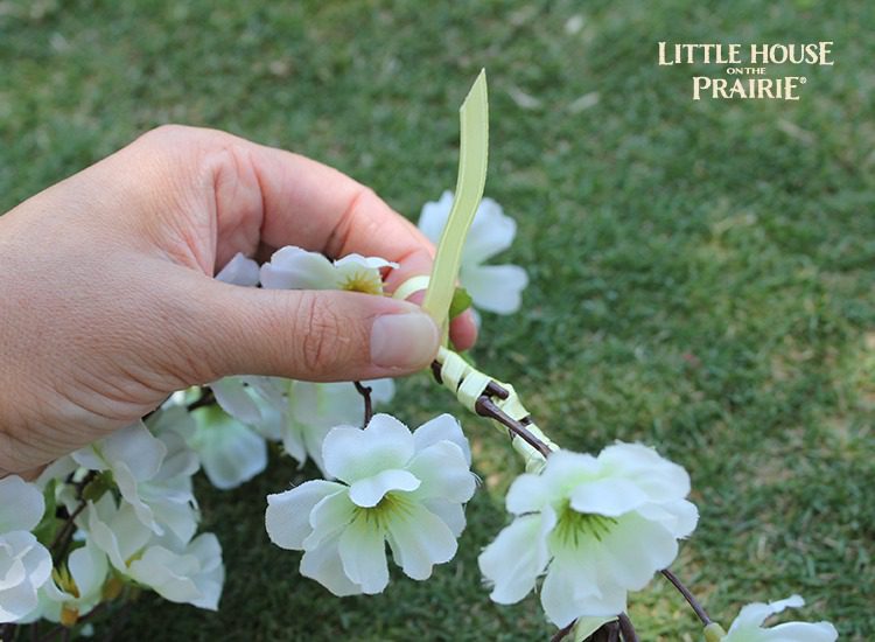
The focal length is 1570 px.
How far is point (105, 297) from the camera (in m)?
0.38
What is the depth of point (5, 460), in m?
0.39
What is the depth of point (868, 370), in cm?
51.6
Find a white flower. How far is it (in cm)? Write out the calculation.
Position in the image: (590, 530)
Endpoints: (492, 591), (688, 476)
Size in pixels = √((688 - 492)² + (591 - 476)²) = 227 px
Actual size ≈ 4.7 cm
Distance = focal length · actual size / size in pixels = 1570 · 4.7 / 227 = 32.5 cm
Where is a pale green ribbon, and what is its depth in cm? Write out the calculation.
Position in the image: (460, 202)
Endpoints: (443, 340), (485, 71)
Size in pixels = √((485 - 443)² + (340 - 71)²) = 272 px
Actual size ≈ 6.7 cm
Distance = focal length · actual size / size in pixels = 1570 · 6.7 / 272 = 38.7 cm
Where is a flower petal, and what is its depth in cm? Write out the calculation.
Position in the image: (368, 448)
Endpoints: (323, 459), (412, 437)
Size in pixels = √((412 - 323)² + (459 - 437)²) = 92 px
Actual size ≈ 2.0 cm
Distance = focal length · actual size / size in pixels = 1570 · 2.0 / 92 = 34.1 cm
